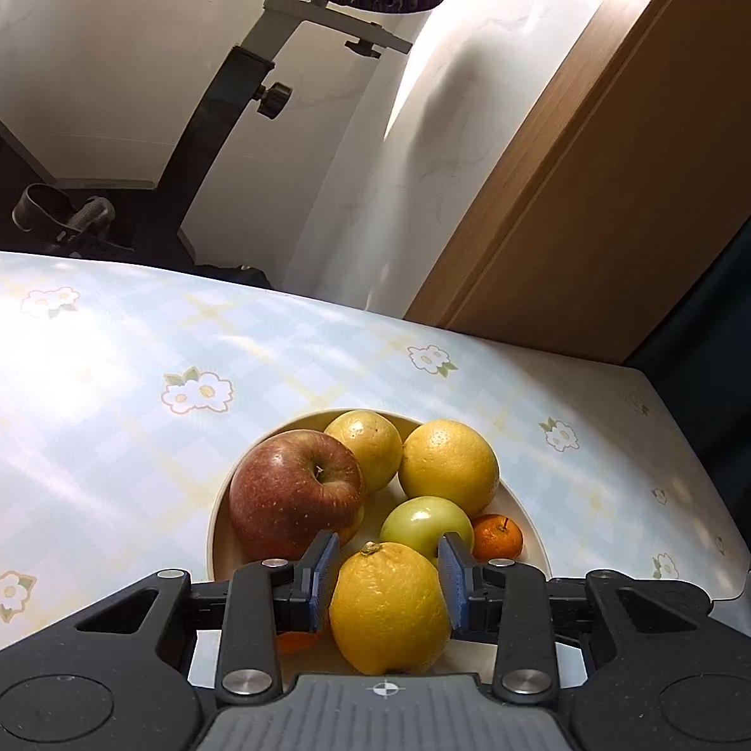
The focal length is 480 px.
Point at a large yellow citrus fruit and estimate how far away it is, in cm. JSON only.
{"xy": [450, 462], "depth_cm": 25.3}
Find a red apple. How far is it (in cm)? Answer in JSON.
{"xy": [298, 485], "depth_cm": 19.3}
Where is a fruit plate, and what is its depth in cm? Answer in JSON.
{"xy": [464, 657], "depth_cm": 23.1}
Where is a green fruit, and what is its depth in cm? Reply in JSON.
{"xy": [421, 520], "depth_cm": 22.5}
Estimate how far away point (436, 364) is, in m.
0.399
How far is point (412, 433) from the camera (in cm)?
27.4
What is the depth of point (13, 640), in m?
0.144
